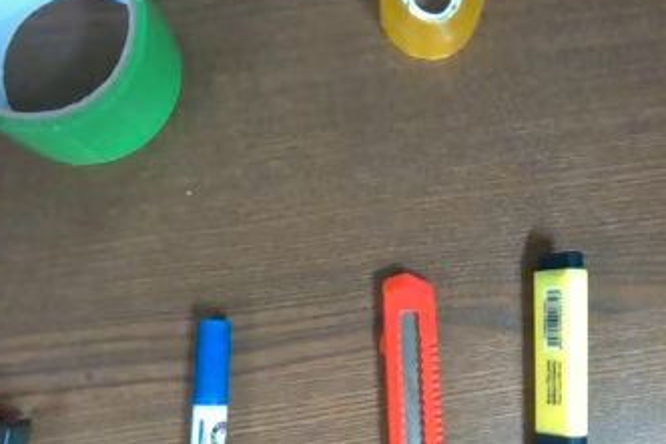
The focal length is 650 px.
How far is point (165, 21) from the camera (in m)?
0.312
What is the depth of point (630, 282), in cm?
32.0
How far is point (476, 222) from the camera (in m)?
0.316
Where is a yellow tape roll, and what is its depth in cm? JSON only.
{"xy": [432, 31], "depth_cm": 30.5}
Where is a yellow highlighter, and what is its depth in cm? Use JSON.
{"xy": [560, 290], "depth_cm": 29.6}
